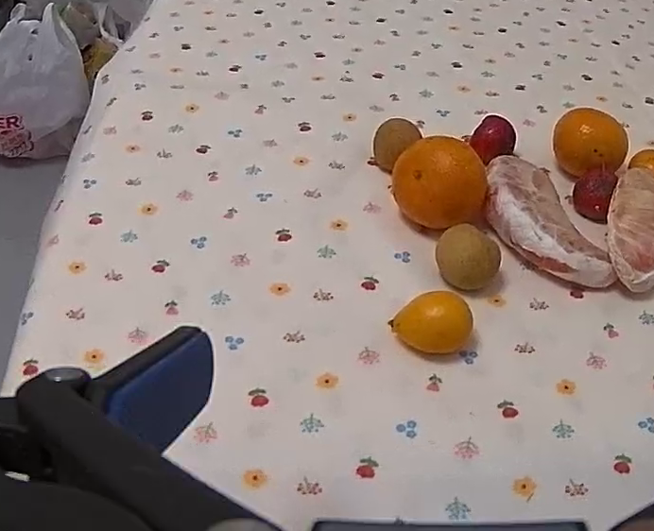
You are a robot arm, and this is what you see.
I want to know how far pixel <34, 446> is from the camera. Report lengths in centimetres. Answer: Approx. 9.4 cm.
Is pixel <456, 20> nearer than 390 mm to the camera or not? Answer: No.
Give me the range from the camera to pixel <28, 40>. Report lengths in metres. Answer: Approx. 1.355 m.
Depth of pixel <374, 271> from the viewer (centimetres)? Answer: Approx. 30.1 cm.
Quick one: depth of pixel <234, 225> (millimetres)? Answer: Approx. 320 mm.
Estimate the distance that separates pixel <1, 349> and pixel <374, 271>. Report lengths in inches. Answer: Approx. 44.6 in.
